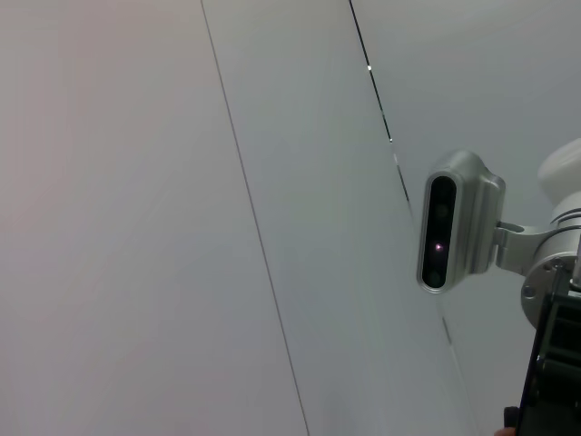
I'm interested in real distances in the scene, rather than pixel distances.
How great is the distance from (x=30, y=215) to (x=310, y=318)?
0.339m

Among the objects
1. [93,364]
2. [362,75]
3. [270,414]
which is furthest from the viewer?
[362,75]

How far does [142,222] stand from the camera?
51.3 centimetres

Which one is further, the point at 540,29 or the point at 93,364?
the point at 540,29

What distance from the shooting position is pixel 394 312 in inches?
31.60

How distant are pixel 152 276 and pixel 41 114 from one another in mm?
167

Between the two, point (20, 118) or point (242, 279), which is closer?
point (20, 118)

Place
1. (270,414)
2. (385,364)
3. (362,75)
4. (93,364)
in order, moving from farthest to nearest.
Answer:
(362,75) > (385,364) > (270,414) > (93,364)

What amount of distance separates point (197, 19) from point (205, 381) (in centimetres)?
42.6

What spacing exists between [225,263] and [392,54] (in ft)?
1.897

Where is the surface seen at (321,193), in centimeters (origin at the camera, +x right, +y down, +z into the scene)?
(5.1, -3.8, 76.0)

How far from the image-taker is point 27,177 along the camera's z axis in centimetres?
44.3

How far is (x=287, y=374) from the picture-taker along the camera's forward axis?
59.4 cm

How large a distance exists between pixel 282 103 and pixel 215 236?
10.40 inches

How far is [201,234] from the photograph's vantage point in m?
0.563

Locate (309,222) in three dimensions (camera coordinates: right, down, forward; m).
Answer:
(0.032, 0.003, 0.713)

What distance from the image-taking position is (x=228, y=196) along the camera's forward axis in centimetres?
61.3

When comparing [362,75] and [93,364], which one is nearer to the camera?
[93,364]

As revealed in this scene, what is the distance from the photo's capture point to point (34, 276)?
42.3 centimetres

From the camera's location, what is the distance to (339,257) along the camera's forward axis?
742 mm

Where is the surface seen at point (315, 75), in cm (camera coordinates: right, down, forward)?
(4.7, -22.2, 85.1)

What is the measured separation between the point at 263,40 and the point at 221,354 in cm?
45.1

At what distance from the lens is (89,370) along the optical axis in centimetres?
43.3
